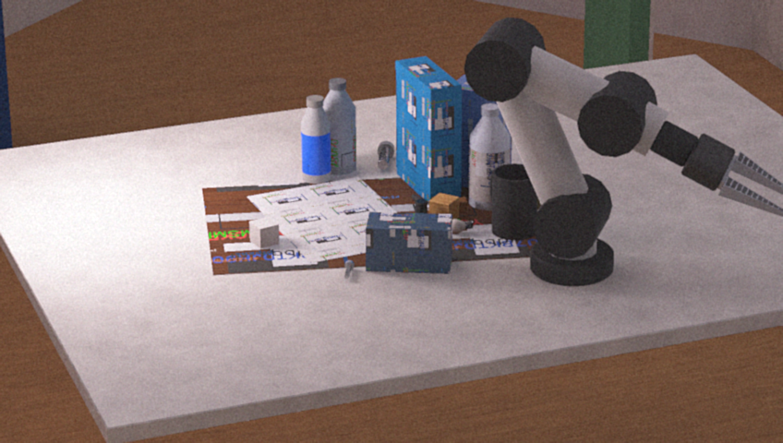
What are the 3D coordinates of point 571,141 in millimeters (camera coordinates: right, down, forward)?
(328, -146, 4523)

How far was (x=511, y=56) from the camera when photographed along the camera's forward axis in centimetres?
384.5

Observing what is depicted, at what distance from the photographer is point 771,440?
505.1 cm

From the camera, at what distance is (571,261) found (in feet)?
13.014

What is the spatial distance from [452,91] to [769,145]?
2.183 ft

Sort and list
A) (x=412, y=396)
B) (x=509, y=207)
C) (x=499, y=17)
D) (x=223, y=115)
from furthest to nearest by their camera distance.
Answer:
(x=499, y=17)
(x=223, y=115)
(x=412, y=396)
(x=509, y=207)

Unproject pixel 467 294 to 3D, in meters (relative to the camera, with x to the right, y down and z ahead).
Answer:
(0.121, 0.117, 3.939)

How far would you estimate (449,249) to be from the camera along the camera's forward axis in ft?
13.090

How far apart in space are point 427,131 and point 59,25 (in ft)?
11.023

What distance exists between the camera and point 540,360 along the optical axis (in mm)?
3761

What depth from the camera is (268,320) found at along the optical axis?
12.659ft

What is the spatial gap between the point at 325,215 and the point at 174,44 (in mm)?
3081

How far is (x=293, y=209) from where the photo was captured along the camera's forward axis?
13.928ft

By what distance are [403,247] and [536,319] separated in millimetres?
271

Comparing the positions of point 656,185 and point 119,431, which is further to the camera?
point 656,185

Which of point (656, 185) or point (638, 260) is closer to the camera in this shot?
point (638, 260)

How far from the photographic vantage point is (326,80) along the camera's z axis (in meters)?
6.943
